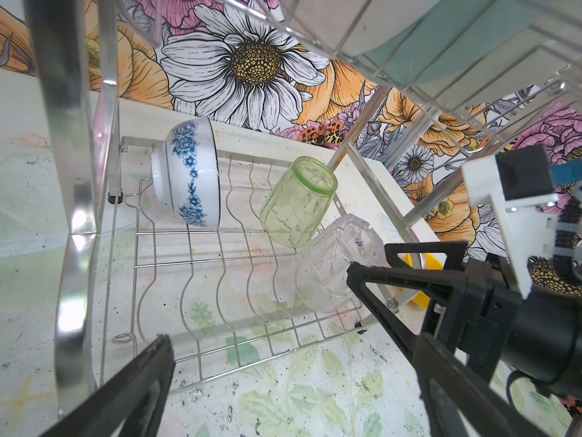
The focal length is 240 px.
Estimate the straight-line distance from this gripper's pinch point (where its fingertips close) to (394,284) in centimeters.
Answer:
10.6

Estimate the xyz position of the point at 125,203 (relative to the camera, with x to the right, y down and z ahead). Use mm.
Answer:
(-215, -19, 323)

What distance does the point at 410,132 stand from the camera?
2.622 ft

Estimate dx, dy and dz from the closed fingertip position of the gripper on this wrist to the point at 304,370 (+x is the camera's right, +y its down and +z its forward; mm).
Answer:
(15, 122, 204)

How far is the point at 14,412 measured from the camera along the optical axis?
0.19 metres

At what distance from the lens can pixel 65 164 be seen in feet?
0.34

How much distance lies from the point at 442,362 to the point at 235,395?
237 millimetres

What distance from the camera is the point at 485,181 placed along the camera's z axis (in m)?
0.17

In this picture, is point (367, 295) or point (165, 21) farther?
point (165, 21)

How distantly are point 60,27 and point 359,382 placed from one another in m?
0.39

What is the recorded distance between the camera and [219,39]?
451 mm

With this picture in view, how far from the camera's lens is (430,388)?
0.09 metres

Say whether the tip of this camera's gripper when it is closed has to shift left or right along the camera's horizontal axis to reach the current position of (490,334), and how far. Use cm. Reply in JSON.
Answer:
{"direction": "right", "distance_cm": 11.9}

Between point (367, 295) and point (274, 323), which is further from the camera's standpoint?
point (274, 323)

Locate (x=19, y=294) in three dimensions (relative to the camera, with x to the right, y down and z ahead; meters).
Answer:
(-0.244, 0.063, 0.227)

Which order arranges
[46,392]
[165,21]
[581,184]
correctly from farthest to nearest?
[165,21] → [46,392] → [581,184]

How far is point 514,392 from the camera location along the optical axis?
0.45 metres

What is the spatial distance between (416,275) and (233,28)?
49.7 cm

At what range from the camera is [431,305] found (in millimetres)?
161

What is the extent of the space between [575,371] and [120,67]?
0.65m

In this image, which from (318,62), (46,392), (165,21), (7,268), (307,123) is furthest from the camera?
(307,123)

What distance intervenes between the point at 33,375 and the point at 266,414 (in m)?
0.20

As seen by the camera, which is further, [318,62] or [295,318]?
[318,62]

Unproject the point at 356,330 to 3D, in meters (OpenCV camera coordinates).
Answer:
(0.097, 0.154, 0.365)

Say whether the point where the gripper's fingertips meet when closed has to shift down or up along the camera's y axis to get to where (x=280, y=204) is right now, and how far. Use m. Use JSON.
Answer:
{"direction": "up", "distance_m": 0.065}

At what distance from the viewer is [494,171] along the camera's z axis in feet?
0.54

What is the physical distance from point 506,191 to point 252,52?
49.1 cm
